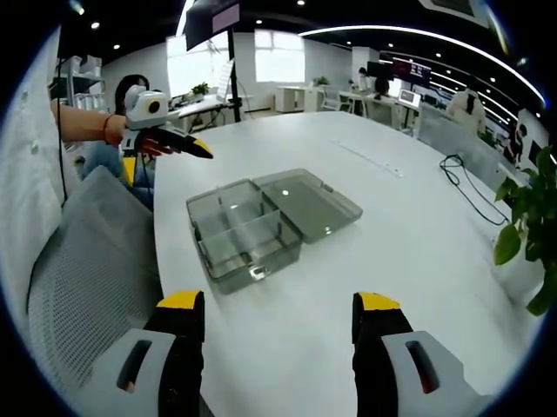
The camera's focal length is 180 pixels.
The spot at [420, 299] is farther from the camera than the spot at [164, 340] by 10 centimetres.
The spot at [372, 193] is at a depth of 36 centimetres.
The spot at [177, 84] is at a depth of 327 centimetres.
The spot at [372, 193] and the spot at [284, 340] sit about 33 centimetres from each other.
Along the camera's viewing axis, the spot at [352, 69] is 441 centimetres out.
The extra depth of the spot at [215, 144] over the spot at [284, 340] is 43 centimetres.
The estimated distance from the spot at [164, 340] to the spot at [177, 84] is 522 centimetres.
